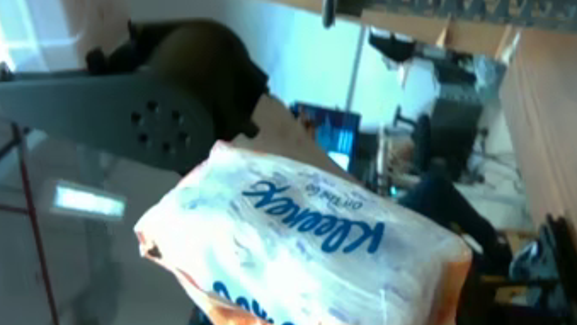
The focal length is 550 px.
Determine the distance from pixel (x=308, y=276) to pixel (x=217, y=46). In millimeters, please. Just about 298 millimeters.
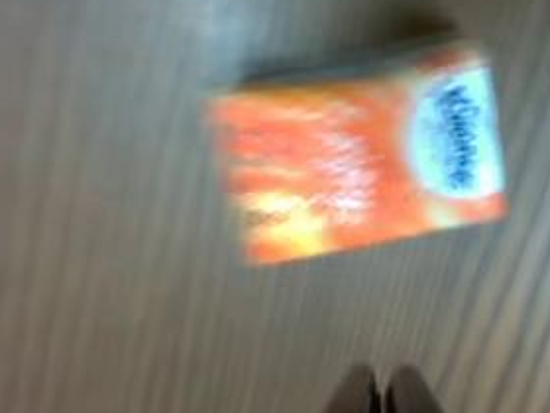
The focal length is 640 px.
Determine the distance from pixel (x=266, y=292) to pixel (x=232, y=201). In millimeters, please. Just about 33 millimeters.
